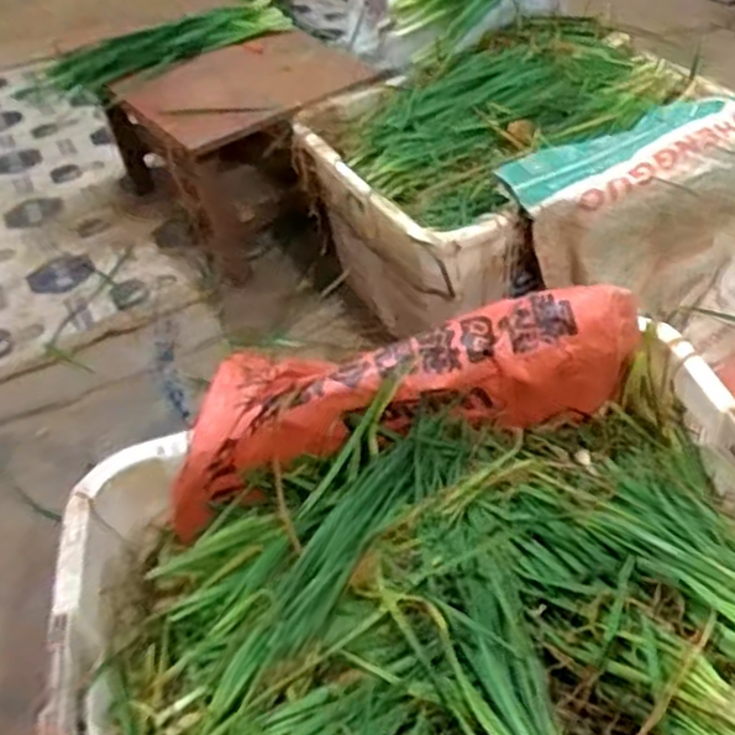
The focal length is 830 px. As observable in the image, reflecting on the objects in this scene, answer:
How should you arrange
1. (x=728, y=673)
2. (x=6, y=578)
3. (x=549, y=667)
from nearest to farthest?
(x=728, y=673) < (x=549, y=667) < (x=6, y=578)

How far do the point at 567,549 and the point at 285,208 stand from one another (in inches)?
42.55

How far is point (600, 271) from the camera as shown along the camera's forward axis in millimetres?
1313

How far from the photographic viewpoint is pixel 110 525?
0.953m

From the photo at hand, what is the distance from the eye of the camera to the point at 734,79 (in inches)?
79.86

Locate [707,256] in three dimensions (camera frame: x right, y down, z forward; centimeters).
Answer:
(61.6, -20.0, 142.1)

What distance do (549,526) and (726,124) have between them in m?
0.755

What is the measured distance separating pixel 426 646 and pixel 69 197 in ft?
5.993

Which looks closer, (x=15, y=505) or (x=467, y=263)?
(x=467, y=263)

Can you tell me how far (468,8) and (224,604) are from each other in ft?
3.754

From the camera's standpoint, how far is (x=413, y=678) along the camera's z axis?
0.789 metres

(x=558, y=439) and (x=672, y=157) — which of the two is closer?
(x=558, y=439)

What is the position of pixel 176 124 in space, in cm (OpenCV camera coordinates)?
(-33.8, -44.1, 153.0)

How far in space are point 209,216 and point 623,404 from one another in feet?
3.844

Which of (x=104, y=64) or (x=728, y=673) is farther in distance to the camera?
(x=104, y=64)

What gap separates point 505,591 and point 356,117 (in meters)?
0.979

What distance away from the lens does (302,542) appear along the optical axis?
935 millimetres

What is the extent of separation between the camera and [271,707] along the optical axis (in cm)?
82.8

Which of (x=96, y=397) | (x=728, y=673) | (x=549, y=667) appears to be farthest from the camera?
(x=96, y=397)

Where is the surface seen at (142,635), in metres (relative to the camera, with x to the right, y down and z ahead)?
(-0.228, 0.277, 0.951)

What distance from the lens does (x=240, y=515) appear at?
0.999 m

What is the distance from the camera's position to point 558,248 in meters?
1.238

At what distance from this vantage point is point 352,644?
0.857 meters
